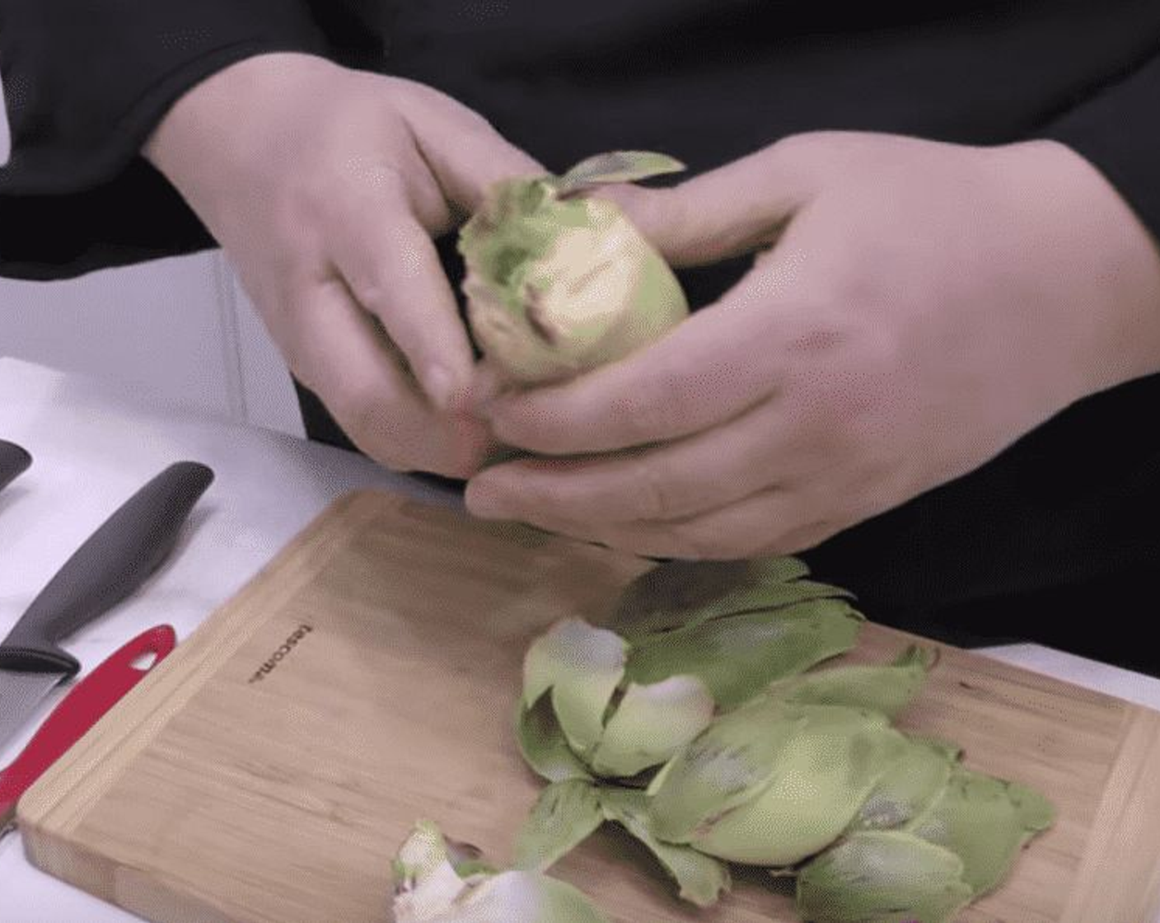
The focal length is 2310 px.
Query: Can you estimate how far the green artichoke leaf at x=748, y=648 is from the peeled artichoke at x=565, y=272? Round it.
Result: 17 centimetres.
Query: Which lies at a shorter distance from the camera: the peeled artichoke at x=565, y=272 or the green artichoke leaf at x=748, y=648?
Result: The peeled artichoke.
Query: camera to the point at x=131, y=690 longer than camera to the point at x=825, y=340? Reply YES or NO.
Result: YES.
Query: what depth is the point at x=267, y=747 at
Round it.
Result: 77 centimetres.
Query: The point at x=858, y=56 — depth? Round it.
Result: 77 centimetres.
